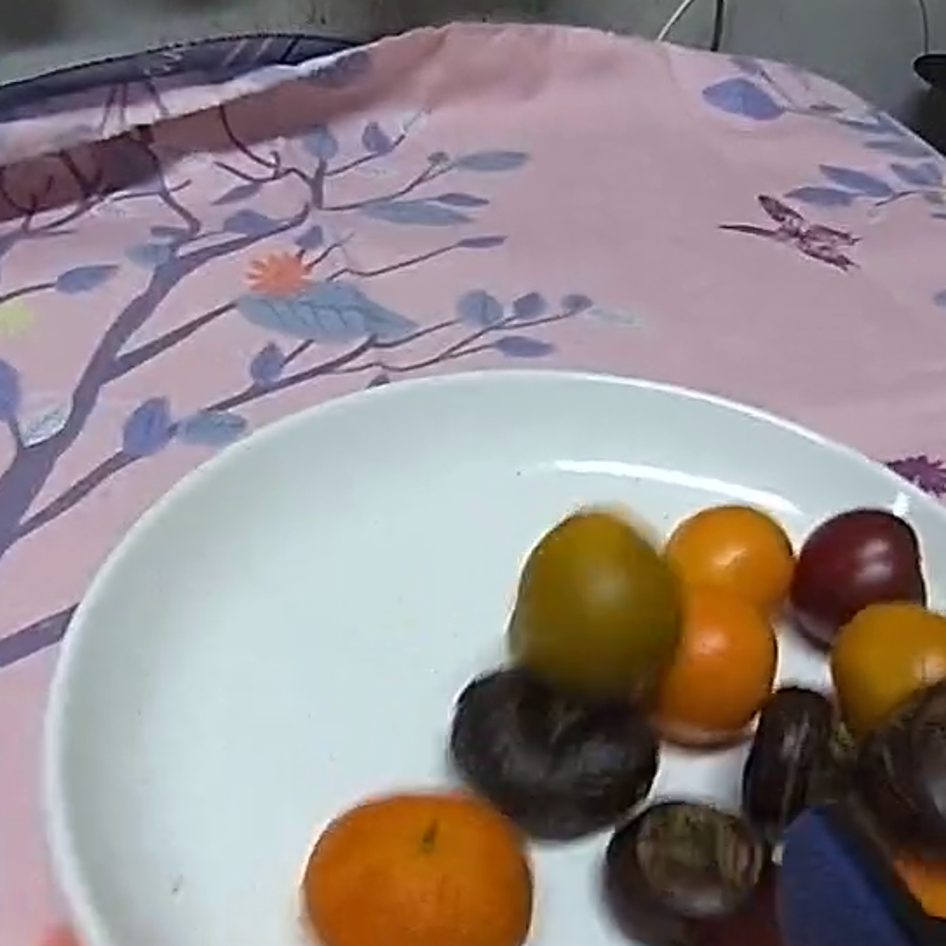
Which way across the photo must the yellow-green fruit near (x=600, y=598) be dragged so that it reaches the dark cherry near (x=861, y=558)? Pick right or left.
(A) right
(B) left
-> A
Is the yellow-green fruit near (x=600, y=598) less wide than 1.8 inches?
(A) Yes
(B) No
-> A
